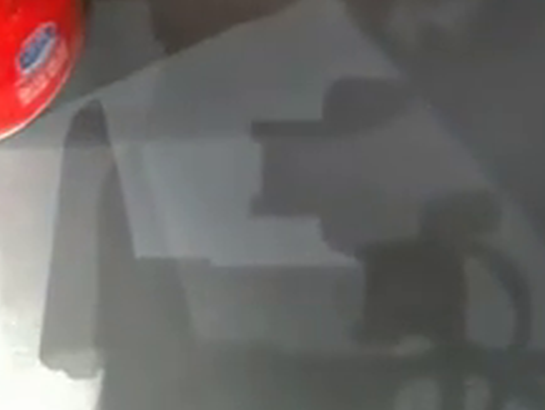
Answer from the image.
- closer one (the spot at pixel (36, 89), the spot at pixel (445, 99)): The spot at pixel (36, 89)
- nearest to cam (the spot at pixel (197, 340)|the spot at pixel (13, 36)): The spot at pixel (13, 36)
- the spot at pixel (410, 240) camera depth: 23 cm
